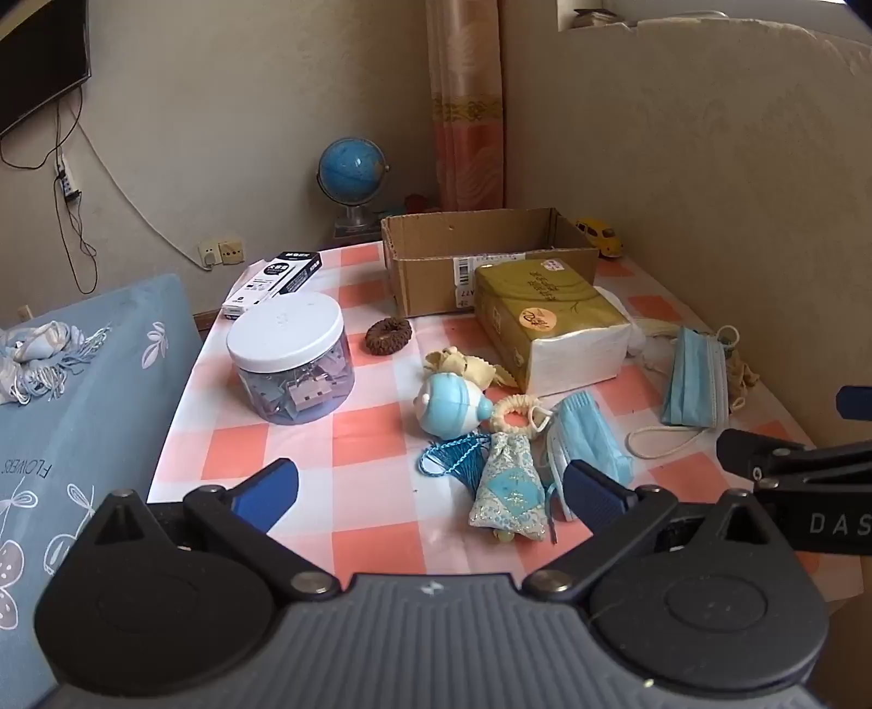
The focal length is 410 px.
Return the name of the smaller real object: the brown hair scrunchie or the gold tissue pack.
brown hair scrunchie
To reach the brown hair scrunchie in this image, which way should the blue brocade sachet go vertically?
up
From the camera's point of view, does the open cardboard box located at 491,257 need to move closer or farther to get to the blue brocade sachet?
closer
